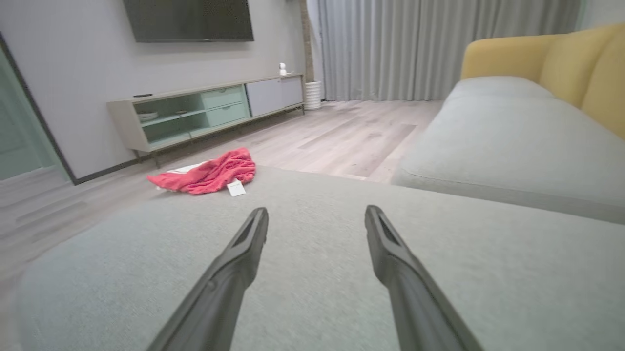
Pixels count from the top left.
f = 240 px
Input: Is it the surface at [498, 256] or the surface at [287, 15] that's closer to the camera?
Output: surface at [498, 256]
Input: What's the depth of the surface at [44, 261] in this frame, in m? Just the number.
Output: 0.37
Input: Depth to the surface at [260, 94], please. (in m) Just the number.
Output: 2.46
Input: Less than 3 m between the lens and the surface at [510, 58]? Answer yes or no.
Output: Yes.
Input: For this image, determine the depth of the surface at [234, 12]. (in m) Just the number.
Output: 2.30
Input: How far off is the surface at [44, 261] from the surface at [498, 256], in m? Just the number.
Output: 0.65
